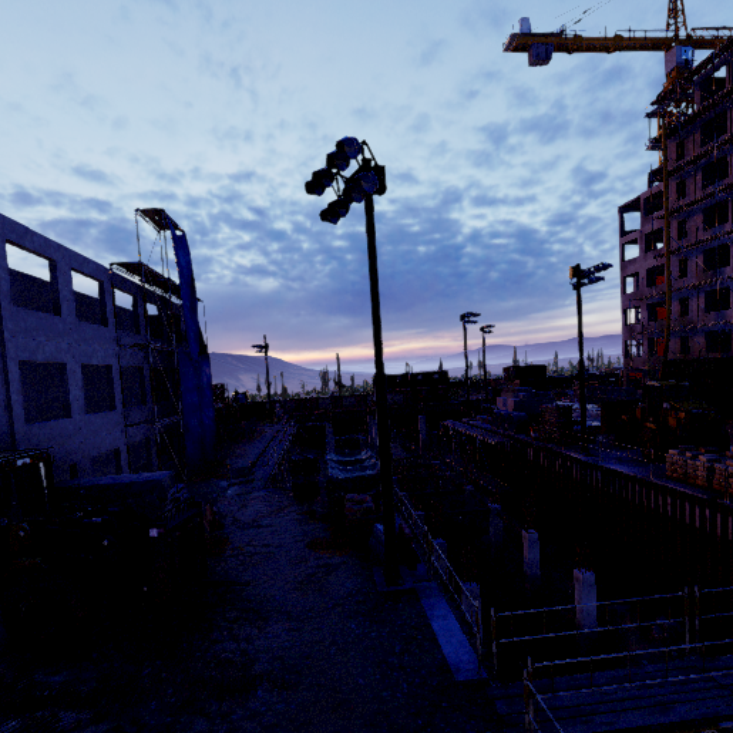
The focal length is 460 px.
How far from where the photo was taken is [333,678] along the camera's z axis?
8.42 m

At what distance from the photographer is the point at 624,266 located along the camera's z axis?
58.3 metres

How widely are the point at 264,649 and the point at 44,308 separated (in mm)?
22302

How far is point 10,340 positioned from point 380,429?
1253 centimetres

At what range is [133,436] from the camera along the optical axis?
23506mm

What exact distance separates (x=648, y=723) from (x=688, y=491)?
15.2 meters

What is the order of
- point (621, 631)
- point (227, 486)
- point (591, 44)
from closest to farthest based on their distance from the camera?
point (621, 631) → point (227, 486) → point (591, 44)

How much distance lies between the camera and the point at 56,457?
16.6m

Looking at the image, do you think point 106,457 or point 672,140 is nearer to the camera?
point 106,457

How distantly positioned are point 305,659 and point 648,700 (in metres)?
6.28

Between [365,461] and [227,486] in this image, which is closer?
[365,461]

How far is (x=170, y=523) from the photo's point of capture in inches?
417

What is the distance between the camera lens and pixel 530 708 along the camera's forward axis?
659 centimetres

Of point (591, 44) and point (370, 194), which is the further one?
point (591, 44)

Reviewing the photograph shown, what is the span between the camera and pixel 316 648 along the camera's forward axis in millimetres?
9415

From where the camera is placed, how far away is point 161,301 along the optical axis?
29.8m

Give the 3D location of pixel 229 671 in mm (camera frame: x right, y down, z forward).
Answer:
(-2780, 6195, 8757)

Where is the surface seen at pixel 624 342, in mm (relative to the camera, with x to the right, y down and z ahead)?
(32542, -2798, 58567)

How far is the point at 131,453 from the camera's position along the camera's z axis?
106 feet

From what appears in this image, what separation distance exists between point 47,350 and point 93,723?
13.5 m

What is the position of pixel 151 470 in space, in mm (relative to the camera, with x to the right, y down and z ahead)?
(-12471, 6099, 25788)

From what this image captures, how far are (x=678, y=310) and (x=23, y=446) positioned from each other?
57.4 m

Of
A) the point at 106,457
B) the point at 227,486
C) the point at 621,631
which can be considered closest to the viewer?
the point at 621,631
